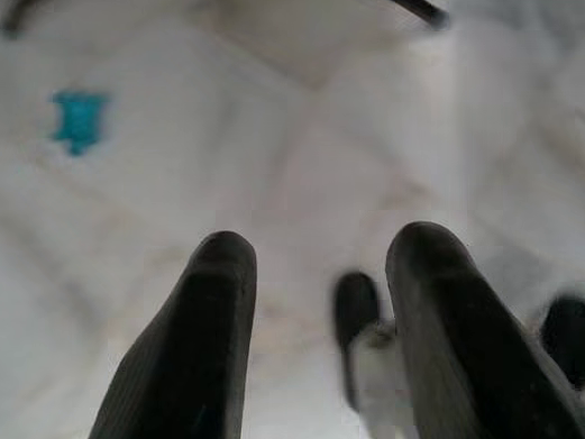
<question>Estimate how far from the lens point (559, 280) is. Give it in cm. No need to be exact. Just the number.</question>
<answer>65</answer>
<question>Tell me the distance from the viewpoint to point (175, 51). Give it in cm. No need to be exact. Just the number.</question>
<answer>73</answer>
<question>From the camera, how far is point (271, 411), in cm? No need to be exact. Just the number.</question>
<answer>64</answer>
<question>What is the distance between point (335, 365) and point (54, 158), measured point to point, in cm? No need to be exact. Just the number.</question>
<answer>51</answer>
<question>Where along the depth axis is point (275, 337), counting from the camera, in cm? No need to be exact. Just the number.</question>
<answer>64</answer>
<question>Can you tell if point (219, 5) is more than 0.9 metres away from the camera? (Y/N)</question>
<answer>N</answer>
